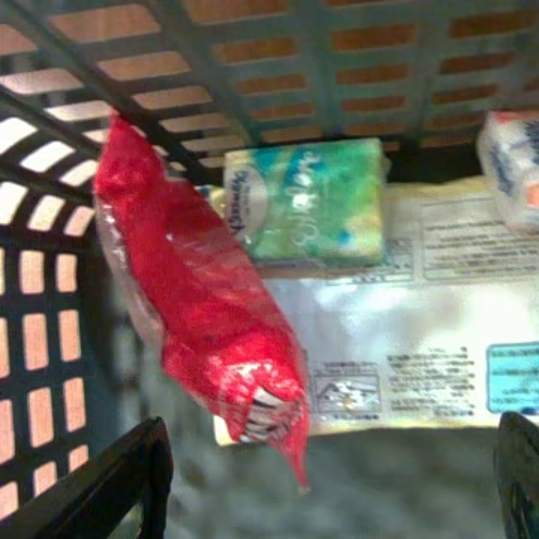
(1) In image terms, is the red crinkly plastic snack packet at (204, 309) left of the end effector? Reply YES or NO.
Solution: YES
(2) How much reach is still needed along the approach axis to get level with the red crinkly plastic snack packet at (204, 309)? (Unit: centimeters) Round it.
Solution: ~8 cm
